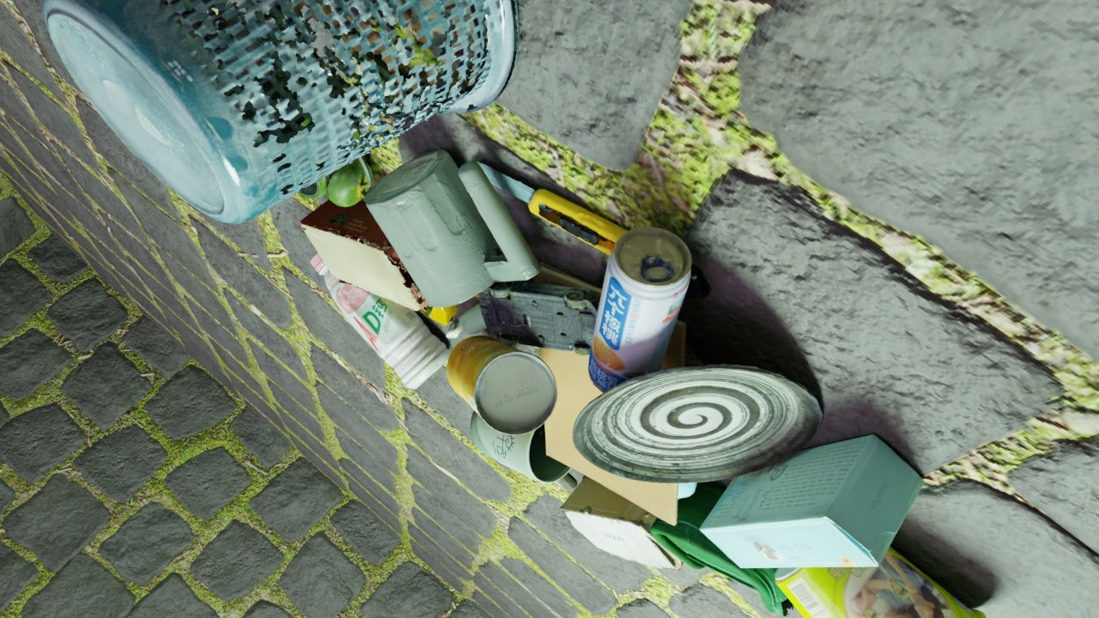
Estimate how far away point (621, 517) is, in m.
0.848
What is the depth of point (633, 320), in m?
0.513
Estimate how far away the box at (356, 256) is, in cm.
79.4
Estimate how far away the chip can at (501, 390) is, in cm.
73.6
